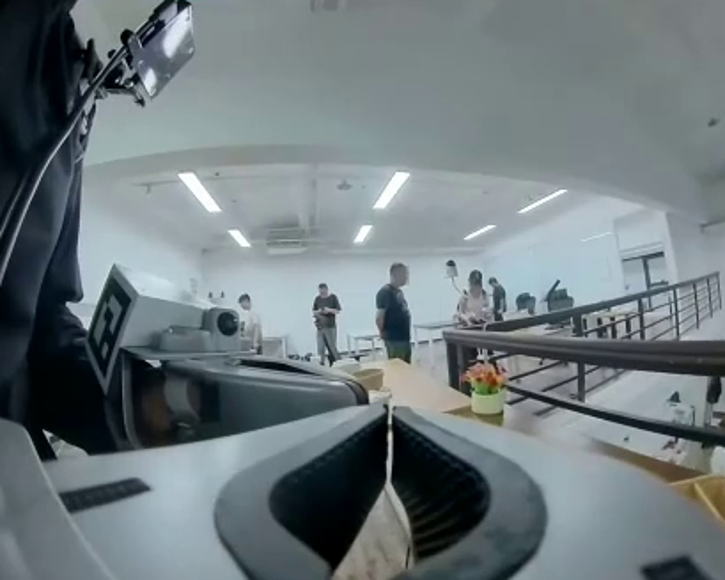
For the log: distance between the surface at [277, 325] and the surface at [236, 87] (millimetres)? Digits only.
5523
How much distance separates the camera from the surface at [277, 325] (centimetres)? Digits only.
634.7
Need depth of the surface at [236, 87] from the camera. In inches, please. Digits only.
54.8
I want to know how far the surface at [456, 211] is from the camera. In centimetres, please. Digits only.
553.6
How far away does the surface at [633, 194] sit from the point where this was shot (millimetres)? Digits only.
2094
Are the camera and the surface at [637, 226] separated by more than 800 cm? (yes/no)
No.
